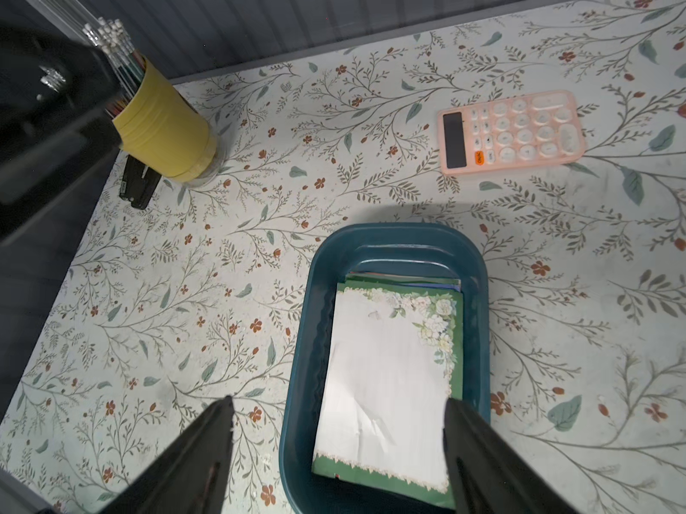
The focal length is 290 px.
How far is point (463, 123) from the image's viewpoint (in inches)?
13.57

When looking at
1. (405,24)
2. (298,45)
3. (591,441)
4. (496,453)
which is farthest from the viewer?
(298,45)

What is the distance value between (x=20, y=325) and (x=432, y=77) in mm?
794

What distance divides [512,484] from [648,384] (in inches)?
10.80

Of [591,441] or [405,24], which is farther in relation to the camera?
[405,24]

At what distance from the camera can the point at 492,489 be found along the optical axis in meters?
0.07

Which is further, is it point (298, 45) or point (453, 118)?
point (298, 45)

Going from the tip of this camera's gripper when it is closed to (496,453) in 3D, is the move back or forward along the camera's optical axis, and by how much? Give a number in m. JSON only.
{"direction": "back", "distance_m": 0.023}

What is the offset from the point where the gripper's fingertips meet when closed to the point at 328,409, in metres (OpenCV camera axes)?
(-0.015, 0.093, 0.194)

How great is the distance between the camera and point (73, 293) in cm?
52.7

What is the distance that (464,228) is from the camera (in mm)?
324

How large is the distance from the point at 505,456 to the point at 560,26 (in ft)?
1.59

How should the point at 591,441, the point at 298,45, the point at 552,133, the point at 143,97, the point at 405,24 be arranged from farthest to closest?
the point at 298,45 > the point at 405,24 > the point at 143,97 > the point at 552,133 > the point at 591,441

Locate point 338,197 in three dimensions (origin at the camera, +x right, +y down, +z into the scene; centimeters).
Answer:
(-0.6, -7.6, 39.1)

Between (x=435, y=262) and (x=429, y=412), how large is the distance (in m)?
0.14

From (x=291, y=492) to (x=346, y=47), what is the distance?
56.1cm

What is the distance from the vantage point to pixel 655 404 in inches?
9.15

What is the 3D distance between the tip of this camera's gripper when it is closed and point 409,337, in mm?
213

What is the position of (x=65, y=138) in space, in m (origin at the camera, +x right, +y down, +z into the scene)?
(-0.088, -0.035, 0.090)

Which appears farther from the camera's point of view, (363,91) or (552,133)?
(363,91)

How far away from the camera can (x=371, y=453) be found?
27.0cm

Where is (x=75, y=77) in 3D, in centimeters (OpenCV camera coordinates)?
(-8.5, -5.3, 9.0)

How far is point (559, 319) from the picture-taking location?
0.27 meters

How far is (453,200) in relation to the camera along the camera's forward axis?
13.30 inches

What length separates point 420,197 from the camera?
353 mm

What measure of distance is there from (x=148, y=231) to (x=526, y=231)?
22.50 inches

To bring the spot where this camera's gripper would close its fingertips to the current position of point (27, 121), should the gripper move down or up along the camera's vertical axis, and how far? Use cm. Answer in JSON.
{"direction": "up", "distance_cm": 8.5}
